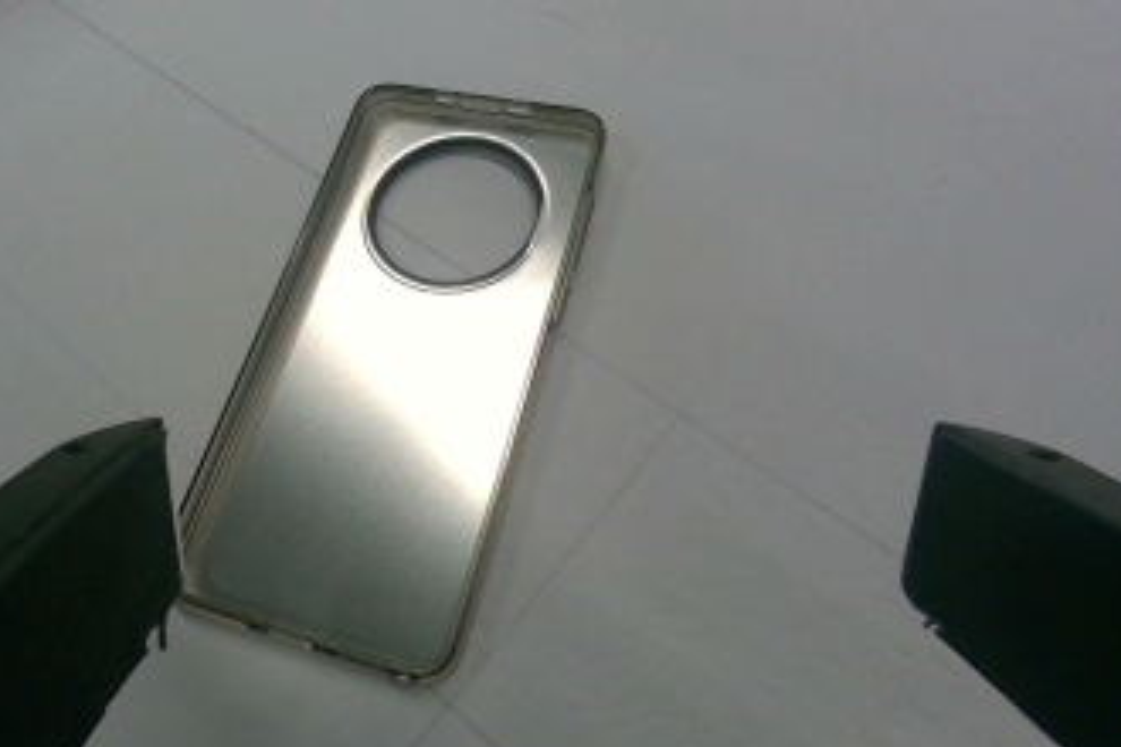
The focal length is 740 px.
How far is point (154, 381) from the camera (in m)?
0.217
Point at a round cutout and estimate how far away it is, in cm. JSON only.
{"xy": [460, 195], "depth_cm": 22.8}
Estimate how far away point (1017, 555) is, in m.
0.076
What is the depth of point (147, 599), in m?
0.081
